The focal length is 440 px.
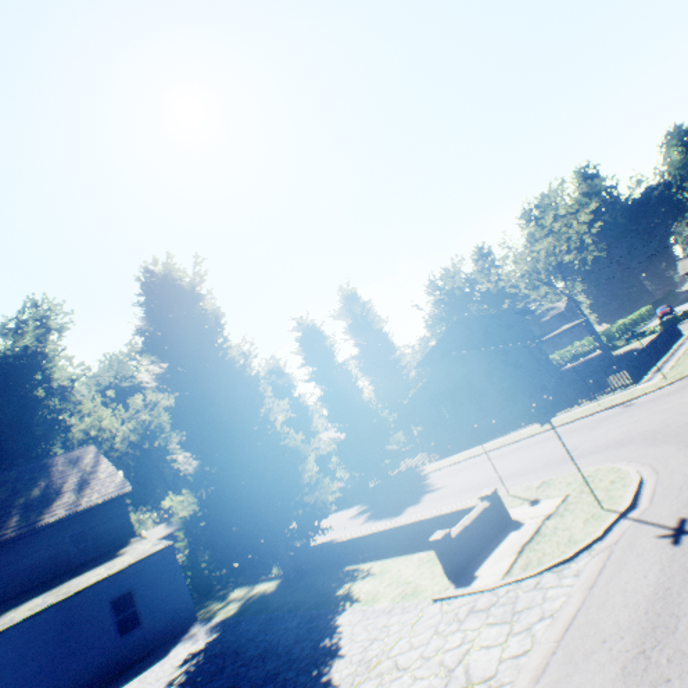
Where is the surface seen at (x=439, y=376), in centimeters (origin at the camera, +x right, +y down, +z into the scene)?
(778, 257, 3708)

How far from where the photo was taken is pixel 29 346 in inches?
1384

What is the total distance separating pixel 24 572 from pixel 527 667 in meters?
24.1

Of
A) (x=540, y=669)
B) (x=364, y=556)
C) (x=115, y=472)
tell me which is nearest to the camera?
(x=540, y=669)

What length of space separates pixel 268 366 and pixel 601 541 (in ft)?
205

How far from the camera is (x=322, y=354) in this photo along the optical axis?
1542 inches

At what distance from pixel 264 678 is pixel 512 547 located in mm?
6458

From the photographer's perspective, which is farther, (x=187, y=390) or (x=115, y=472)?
(x=115, y=472)

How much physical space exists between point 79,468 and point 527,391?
101ft

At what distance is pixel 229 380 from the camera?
742 inches

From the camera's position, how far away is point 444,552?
10936mm

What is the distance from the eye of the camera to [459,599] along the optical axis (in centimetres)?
963

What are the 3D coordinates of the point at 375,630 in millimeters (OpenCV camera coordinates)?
(672, 6281, 10320)

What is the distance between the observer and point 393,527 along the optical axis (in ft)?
51.1

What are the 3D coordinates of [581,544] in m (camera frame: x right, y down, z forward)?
(4.67, 3.91, 9.18)

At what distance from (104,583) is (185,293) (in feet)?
41.8

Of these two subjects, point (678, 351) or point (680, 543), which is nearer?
point (680, 543)

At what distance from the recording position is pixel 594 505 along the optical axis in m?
10.8

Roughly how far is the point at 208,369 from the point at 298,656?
504 inches

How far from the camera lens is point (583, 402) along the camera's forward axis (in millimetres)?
25548

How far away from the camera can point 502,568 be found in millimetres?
9921

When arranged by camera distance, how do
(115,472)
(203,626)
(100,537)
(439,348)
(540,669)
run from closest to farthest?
(540,669), (203,626), (100,537), (115,472), (439,348)
